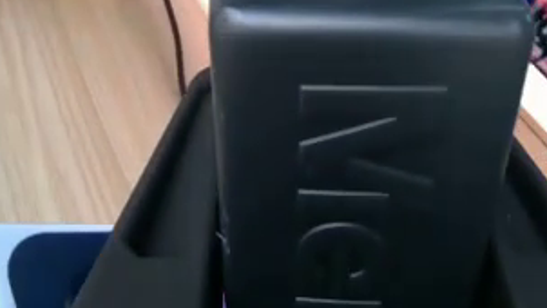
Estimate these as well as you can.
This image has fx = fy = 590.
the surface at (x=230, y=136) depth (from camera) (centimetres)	6.9
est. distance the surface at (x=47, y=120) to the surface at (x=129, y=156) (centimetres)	4.8
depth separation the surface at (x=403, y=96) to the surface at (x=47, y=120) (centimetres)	20.4
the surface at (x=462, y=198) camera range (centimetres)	7.3
